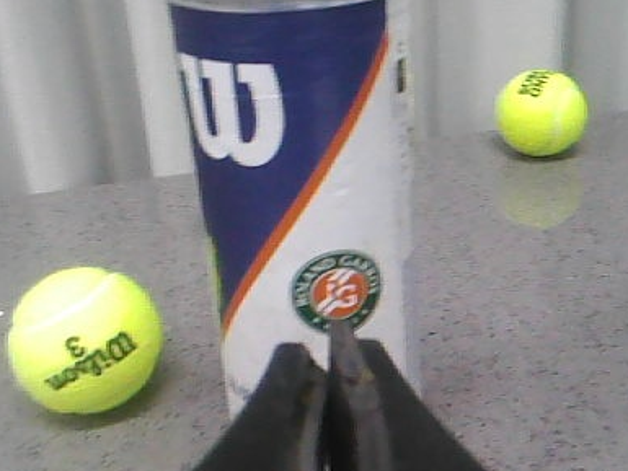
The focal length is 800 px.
What gripper opening do I need for the ball at (85,339)? Tell me briefly.
Just about 6.8 cm.
How distant is the ball at (85,339) from the can at (291,168)? Answer in a sentence.
The distance is about 16.8 cm.
Which of these two is further from the camera: the ball at (85,339), the can at (291,168)? Answer in a sentence.
The ball is further.
